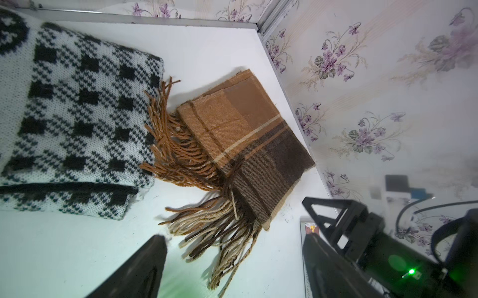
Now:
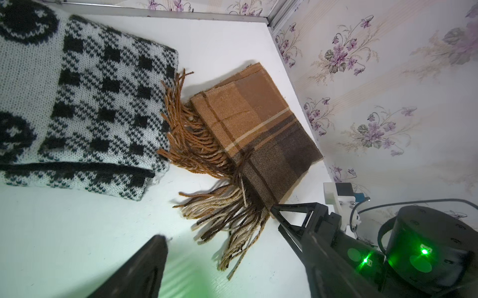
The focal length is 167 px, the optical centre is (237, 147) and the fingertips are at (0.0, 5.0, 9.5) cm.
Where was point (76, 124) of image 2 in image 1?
[48, 141]
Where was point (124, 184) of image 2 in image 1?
[104, 203]
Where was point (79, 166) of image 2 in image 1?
[50, 186]
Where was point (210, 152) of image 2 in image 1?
[199, 163]
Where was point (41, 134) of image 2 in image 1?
[6, 153]
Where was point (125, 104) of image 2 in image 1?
[105, 117]
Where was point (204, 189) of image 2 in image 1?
[193, 203]
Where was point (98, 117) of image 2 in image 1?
[73, 131]
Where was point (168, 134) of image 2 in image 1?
[153, 146]
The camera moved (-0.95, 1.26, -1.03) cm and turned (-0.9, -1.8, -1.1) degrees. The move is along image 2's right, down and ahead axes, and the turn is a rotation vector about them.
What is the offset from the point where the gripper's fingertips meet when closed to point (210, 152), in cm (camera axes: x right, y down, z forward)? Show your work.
Match in image 1: (199, 163)
Lens distortion: small
Corrected for the turn = (199, 163) rotated by (0.9, 1.8, 1.1) degrees = (204, 160)
Shift in y = 160 - 152 = 8 px, too small to triangulate
Estimated depth: about 31.7 cm
Right of the camera = (x - centre x) * depth / focal length = (210 - 237) * 31.7 / 167 = -5.1 cm
Down from the camera = (y - centre y) * depth / focal length = (152 - 147) * 31.7 / 167 = 0.9 cm
From the fingertips = (right, down, depth) - fingertips = (-5.1, 0.9, 31.7) - (0.0, 5.0, 9.5) = (-5.1, -4.1, 22.2) cm
Would closing now pinch that exact spot? no
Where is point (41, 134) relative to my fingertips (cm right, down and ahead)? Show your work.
Match in image 1: (6, 153)
Lens distortion: small
Corrected for the turn = (6, 153) rotated by (0.9, 1.8, 1.1) degrees = (21, 146)
Shift in x = 21 - 41 = -20 px
Pixels from centre = 21 - 237 = -216 px
Depth = (focal length * move right - pixels from centre * move ahead) / shift = (167 * (-0.95) - (-216) * (-1.03)) / (-20) = (-158.65 - 222.48) / (-20) = -381.13 / (-20) = 19.1 cm
Right of the camera = (x - centre x) * depth / focal length = (41 - 237) * 19.1 / 167 = -22.4 cm
Down from the camera = (y - centre y) * depth / focal length = (134 - 147) * 19.1 / 167 = -1.5 cm
From the fingertips = (right, down, depth) - fingertips = (-22.4, -1.5, 19.1) - (0.0, 5.0, 9.5) = (-22.4, -6.5, 9.6) cm
Would closing now pinch that exact spot? no
